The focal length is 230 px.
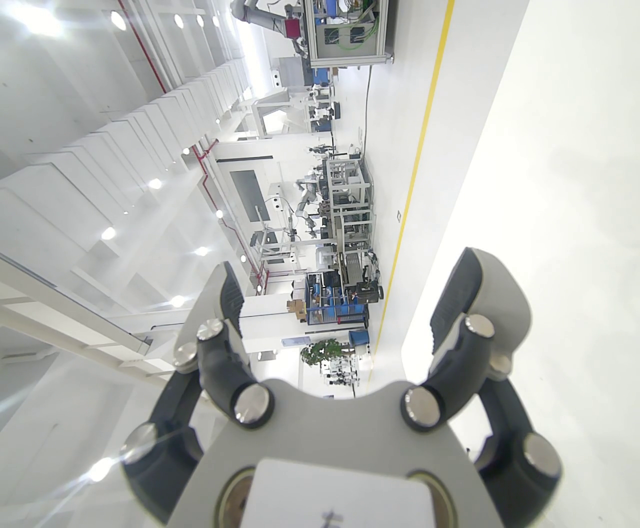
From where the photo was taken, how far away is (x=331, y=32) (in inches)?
91.52

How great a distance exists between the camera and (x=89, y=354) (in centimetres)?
437.2

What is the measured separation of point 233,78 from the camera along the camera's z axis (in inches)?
200.15

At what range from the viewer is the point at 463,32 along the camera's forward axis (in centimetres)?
132.9

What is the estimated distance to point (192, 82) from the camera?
4.083 metres

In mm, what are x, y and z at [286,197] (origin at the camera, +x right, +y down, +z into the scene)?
(-1514, -1400, 6354)

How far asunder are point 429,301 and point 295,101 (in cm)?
625.6

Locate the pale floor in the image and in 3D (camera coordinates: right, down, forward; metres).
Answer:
[450,125], at (0.785, -0.860, 1.571)

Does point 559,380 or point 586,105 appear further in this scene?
point 559,380

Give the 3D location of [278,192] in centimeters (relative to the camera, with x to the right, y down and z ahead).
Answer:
(-169.9, -153.2, 624.0)

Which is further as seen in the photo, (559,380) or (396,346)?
(396,346)

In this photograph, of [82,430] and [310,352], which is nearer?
[82,430]

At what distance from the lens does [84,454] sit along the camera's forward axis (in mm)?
3590

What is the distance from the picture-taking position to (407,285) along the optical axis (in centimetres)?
280.2

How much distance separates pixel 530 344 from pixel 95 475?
636.6 cm

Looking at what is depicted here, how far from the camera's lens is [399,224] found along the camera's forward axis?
287.2 cm

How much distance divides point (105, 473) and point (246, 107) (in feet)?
26.126

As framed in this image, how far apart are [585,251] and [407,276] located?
264.5 centimetres
